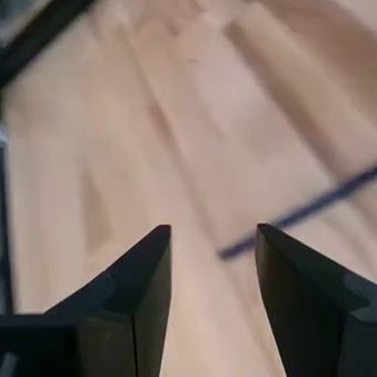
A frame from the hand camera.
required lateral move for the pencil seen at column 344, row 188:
right
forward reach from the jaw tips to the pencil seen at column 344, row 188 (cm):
12.4
